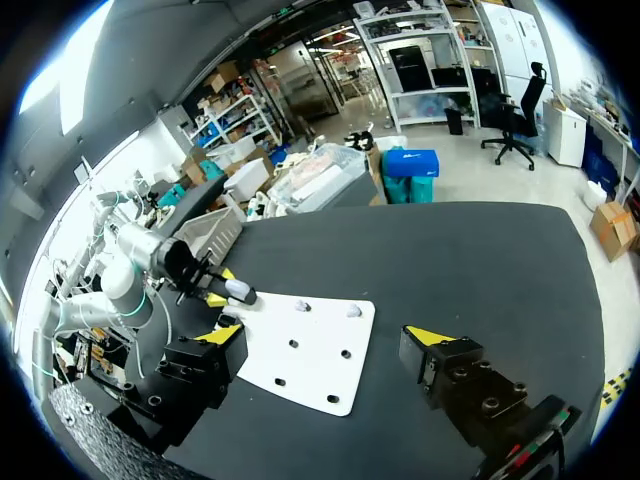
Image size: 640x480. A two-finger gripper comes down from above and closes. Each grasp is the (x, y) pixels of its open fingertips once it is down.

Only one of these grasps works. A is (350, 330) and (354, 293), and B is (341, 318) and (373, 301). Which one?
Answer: A

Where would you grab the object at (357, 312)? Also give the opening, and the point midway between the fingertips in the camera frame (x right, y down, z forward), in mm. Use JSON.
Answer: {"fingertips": [[351, 322], [357, 299]], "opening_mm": 35, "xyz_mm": [41, 82, 277]}

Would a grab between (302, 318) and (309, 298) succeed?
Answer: Yes

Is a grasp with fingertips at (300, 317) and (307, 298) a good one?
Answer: Yes

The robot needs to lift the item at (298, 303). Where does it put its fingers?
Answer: [[301, 317], [306, 297]]

